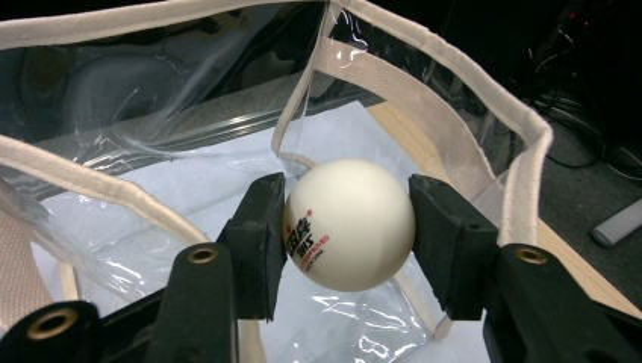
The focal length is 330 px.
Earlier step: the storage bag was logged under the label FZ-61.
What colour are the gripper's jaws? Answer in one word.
Black
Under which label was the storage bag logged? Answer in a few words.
Label FZ-61
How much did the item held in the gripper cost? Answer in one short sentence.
The photo can't tell us its price.
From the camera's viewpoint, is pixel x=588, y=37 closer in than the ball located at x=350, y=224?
No.
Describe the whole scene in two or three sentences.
A black two-jaw gripper holds a white ball with dark and red printing on it. Below and behind it is a clear plastic bag with cream fabric edging, open over a white surface. A light wooden edge, dark carpet and some cables are visible to the right.
